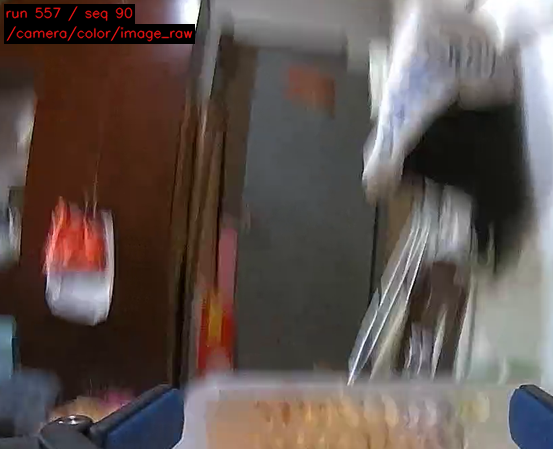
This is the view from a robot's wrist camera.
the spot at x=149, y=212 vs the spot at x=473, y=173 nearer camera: The spot at x=473, y=173.
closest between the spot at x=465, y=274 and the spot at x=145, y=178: The spot at x=465, y=274.
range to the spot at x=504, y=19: 1.46 m.
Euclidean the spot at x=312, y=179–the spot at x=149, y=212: 0.91 m.
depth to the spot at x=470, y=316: 1.56 m.
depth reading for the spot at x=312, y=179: 2.74 m.
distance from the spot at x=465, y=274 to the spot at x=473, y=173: 0.34 m.
